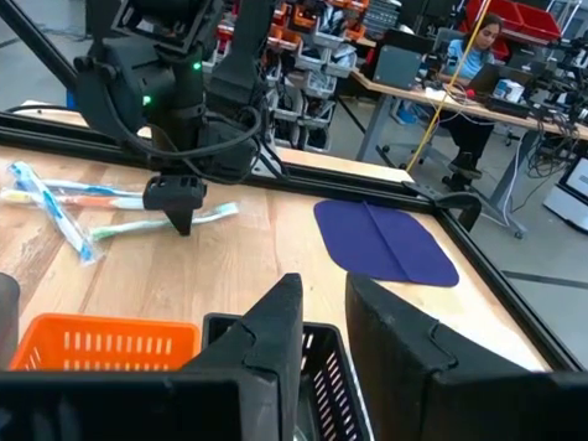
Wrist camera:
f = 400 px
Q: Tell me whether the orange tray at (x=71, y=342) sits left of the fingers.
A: yes
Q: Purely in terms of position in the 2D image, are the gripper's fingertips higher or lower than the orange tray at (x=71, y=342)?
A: higher
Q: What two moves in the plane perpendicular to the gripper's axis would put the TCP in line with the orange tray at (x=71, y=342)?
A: 16.0cm left, then 12.3cm down
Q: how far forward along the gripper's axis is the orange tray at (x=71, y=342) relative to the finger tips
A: around 13.4cm
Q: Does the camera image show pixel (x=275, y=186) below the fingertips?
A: no
